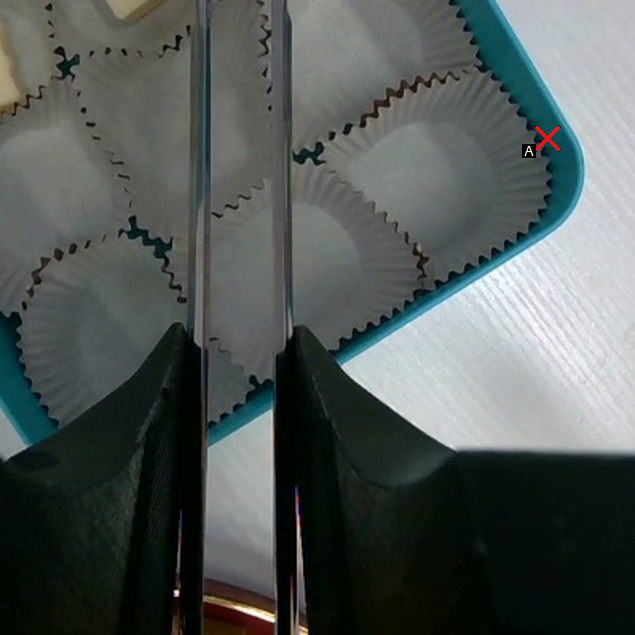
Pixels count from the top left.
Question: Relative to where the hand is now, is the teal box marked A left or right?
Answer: Right!

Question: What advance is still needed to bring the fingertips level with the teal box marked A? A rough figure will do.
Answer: It's 0.07 meters.

